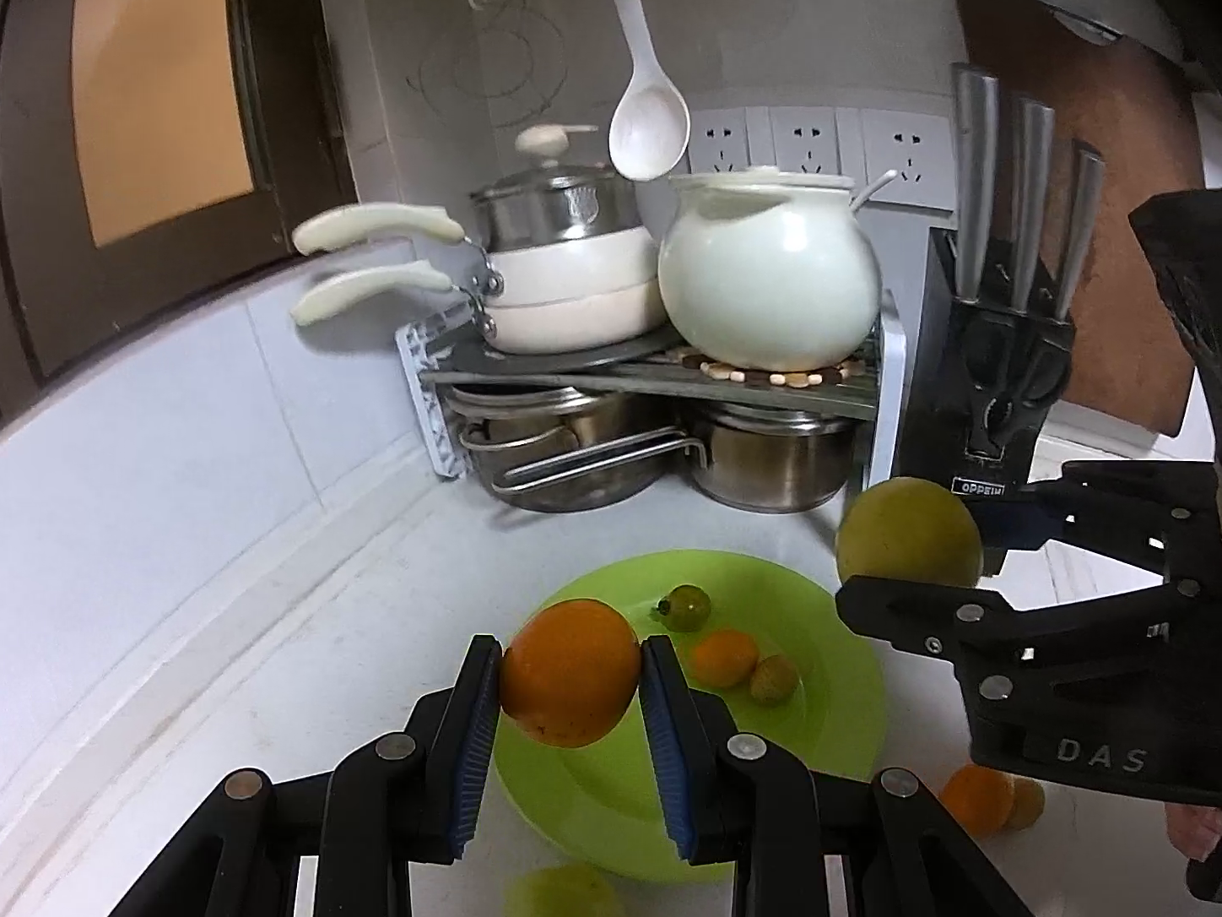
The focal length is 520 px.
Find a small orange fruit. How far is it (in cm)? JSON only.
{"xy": [573, 662], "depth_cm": 10.8}
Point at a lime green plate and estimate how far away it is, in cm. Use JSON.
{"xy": [592, 800], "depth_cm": 22.6}
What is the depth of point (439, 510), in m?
0.487
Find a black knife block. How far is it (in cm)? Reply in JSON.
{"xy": [938, 445], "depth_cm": 28.2}
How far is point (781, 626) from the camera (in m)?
0.296
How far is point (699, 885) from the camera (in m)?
0.189
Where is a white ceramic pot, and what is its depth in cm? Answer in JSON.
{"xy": [770, 274], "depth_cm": 25.8}
